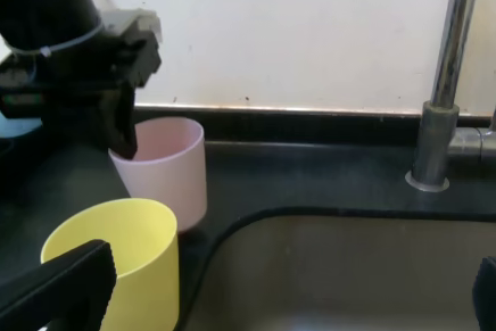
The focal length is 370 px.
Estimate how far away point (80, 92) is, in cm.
23.4
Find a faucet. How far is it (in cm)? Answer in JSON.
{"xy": [446, 141], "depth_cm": 38.6}
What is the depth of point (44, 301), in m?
0.071
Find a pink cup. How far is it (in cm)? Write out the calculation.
Position in the image: (163, 174)
Opposite edges: (121, 178), (205, 172)
Size in the image = √((205 - 121)² + (178 - 172)²) = 84 px
Real size ≈ 6.5 cm
Distance from the camera = focal length × real size / size in the image = 370 × 6.5 / 84 = 28.6 cm
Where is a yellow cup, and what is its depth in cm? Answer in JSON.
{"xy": [132, 223], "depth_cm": 26.2}
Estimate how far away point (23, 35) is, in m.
0.215
